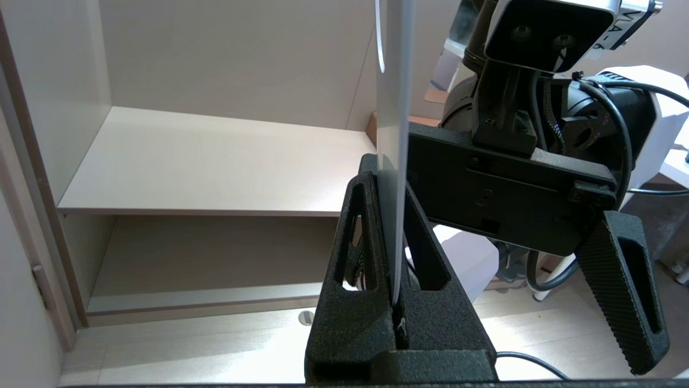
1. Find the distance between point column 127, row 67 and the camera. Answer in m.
0.871 m
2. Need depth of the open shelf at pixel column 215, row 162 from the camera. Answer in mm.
856 mm
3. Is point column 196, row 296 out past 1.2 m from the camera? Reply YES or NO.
NO
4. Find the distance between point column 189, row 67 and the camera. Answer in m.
0.913 m
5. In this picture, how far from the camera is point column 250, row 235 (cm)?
116.4 cm
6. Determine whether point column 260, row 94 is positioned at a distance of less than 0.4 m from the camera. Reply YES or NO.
NO
